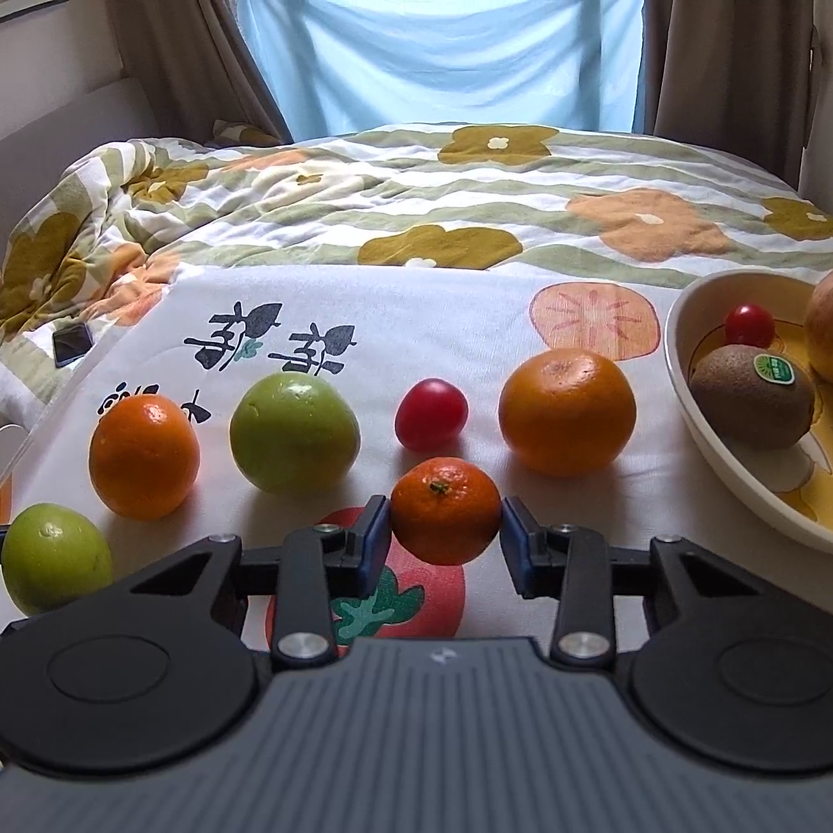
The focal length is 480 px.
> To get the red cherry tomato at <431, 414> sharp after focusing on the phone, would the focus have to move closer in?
Yes.
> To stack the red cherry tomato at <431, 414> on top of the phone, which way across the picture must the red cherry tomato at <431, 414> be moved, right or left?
Left.
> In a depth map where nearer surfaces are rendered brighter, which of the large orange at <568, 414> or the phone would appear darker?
The phone.
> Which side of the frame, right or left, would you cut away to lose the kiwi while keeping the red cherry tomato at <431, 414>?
Right.
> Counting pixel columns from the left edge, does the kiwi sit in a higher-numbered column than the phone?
Yes.
